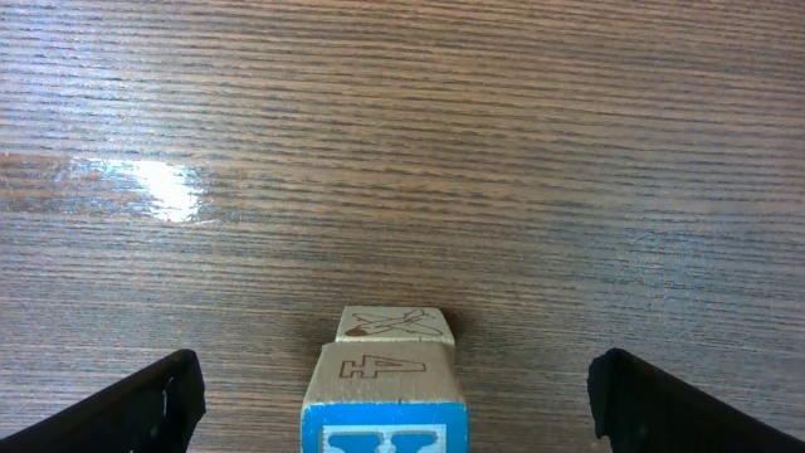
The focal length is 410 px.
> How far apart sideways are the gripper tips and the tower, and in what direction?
left 0.3 cm
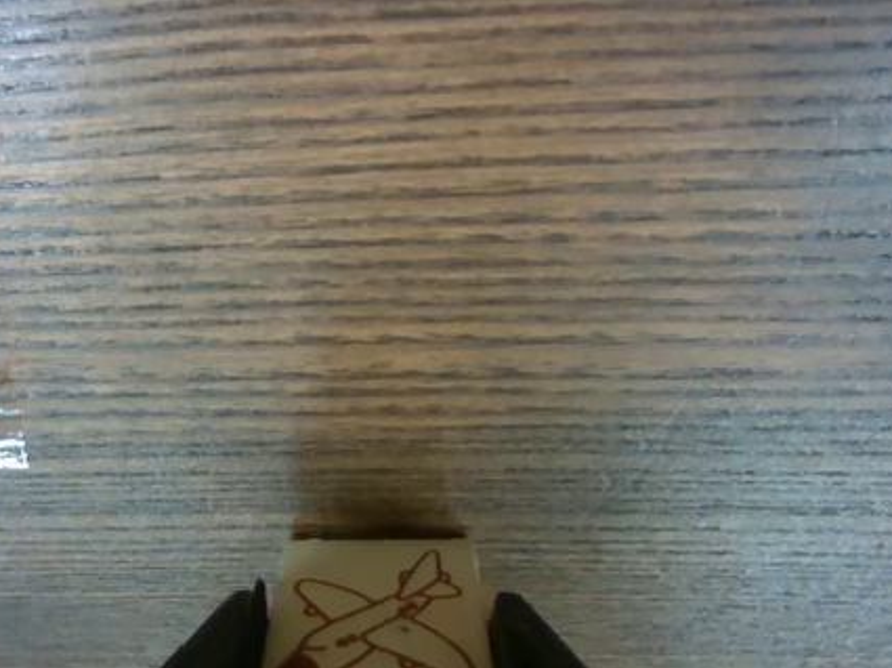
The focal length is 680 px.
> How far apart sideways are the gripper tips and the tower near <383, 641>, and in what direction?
right 0.1 cm
